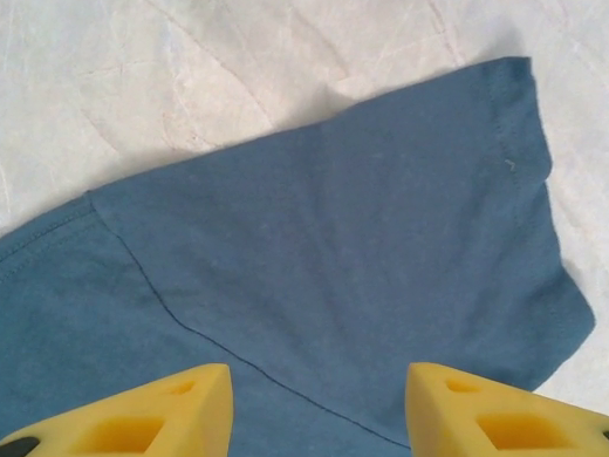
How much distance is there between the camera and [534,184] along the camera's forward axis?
218 mm

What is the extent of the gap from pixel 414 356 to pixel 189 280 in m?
0.112

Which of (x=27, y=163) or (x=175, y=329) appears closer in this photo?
(x=27, y=163)

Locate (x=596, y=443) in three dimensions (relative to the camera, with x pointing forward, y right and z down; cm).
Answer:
(6.0, 3.9, 2.9)

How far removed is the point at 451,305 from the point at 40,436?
0.189 metres

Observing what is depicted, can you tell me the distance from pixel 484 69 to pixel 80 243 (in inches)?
7.32

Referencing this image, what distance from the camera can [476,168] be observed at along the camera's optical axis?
21.0cm

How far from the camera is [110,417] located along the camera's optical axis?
7.1 cm

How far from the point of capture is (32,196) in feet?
0.568

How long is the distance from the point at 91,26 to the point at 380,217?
136mm

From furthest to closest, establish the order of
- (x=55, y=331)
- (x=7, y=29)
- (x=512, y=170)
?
(x=512, y=170), (x=55, y=331), (x=7, y=29)

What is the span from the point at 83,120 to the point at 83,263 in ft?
0.181

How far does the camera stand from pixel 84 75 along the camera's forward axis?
169mm

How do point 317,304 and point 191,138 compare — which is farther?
point 317,304

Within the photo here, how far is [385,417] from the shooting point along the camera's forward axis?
0.224 m

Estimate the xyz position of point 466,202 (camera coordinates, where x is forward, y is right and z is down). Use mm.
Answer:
(212, 76, -12)

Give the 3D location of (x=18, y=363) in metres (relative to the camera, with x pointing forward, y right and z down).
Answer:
(0.183, -0.112, 0.053)

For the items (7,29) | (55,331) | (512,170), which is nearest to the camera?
(7,29)

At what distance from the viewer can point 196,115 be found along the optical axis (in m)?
0.180

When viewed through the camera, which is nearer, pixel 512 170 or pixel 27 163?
pixel 27 163

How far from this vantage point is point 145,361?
19.4cm

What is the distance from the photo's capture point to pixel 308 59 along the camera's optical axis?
185 mm

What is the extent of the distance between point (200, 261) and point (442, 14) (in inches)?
5.80
